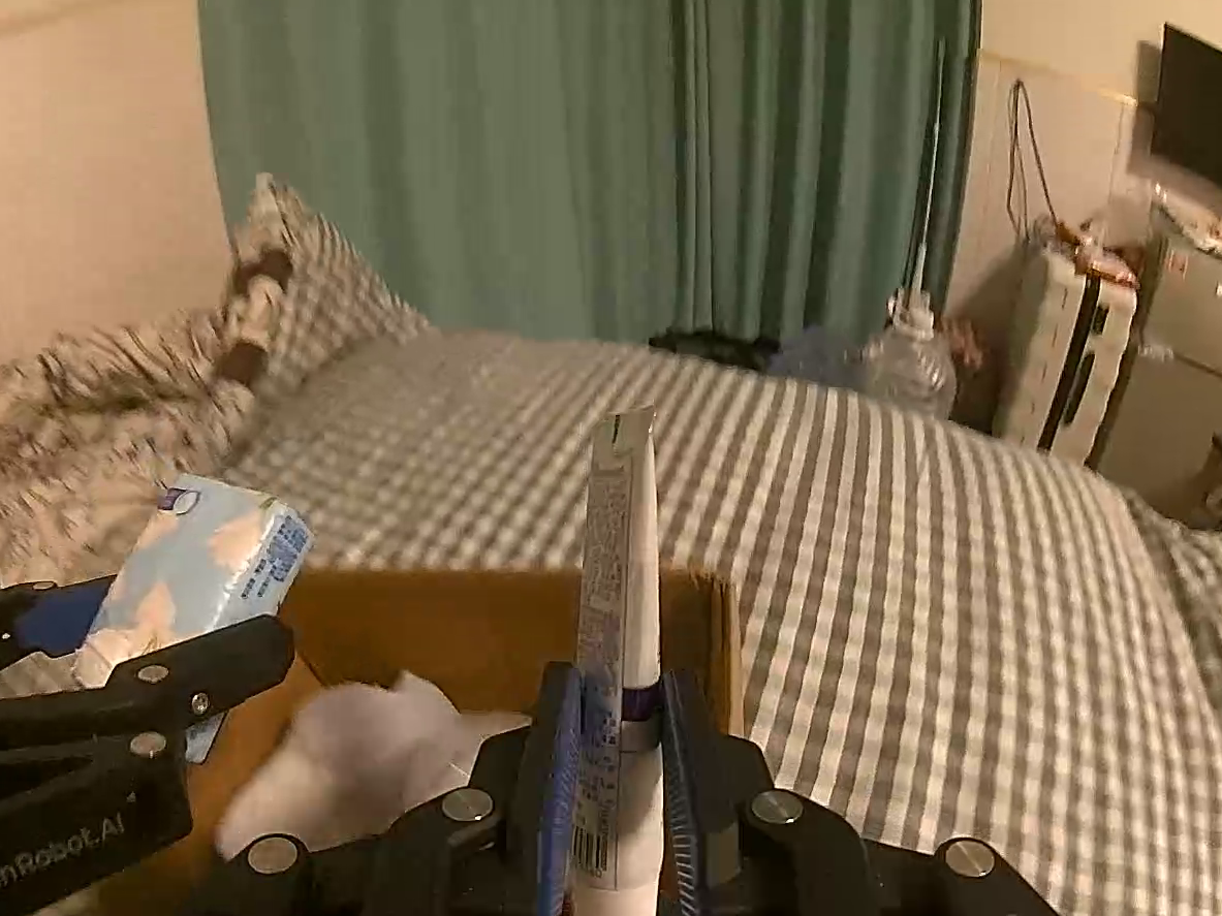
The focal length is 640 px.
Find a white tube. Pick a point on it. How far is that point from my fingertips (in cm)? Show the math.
Where the fingertips would meet: pixel (624, 693), depth ≈ 12.9 cm
White tube: pixel (622, 792), depth ≈ 10.9 cm
Ahead = object depth − fingertip depth = 10.9 − 12.9 = -2.0 cm
Right of the fingertips ≈ 0.0 cm
Down from the fingertips ≈ 1.4 cm
Total distance = √(ahead² + right² + down²) = √((-2.0)² + 0.0² + 1.4²) = 2.4 cm
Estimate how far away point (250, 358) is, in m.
0.440
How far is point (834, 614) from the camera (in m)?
0.339
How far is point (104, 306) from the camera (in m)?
0.493
